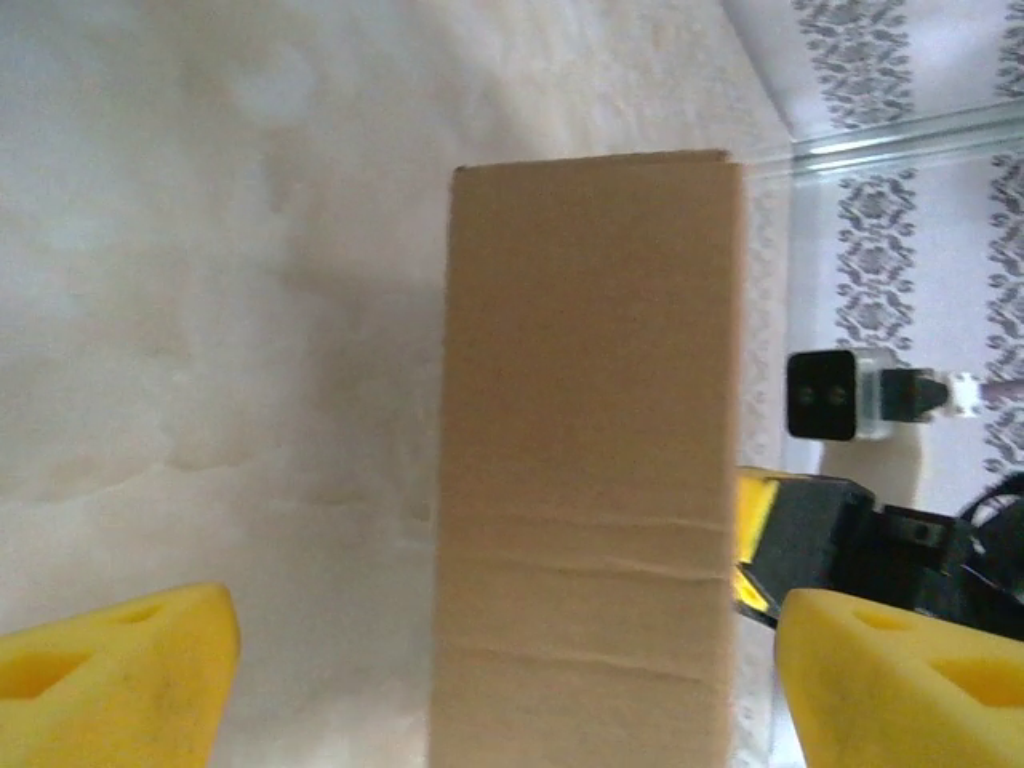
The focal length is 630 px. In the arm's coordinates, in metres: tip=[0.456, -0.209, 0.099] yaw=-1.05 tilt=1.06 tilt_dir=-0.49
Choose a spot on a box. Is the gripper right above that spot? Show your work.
Box: pixel (584, 464)
Where the gripper would land: (199, 546)
Error right in the picture ≈ 0.016 m
Error up in the picture ≈ 0.022 m
Picture right, in the arm's axes = (cos(yaw), sin(yaw)) = (cos(-1.05), sin(-1.05)) = (0.498, -0.867)
Picture up, in the arm's axes = (-sin(yaw), cos(yaw)) = (0.867, 0.498)
Move = error right × picture right + error up × picture up = 0.016 × (0.498, -0.867) + 0.022 × (0.867, 0.498) = (0.027, -0.003) m
Target = tip + move = (0.456, -0.209) + (0.027, -0.003) = (0.483, -0.212) m
Length of the move = √(0.027² + (-0.003)²) = 0.027 m
Lined up (within 0.02 m)? 0.027 ≥ 0.02, so no
